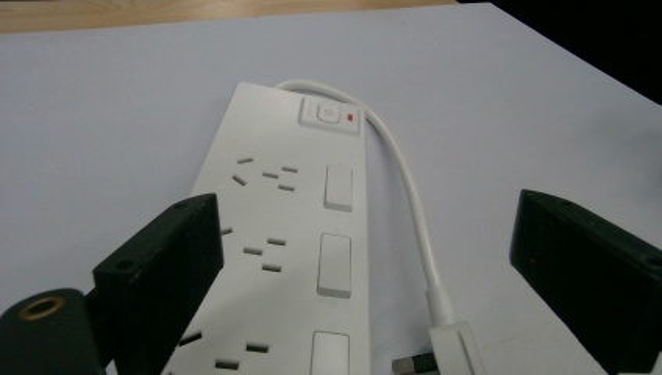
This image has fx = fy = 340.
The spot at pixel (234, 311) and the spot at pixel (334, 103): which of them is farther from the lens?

spot at pixel (334, 103)

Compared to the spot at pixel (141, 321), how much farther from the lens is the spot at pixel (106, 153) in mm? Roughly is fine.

127

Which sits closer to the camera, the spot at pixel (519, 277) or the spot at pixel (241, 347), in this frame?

spot at pixel (241, 347)

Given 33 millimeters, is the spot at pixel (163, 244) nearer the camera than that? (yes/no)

No

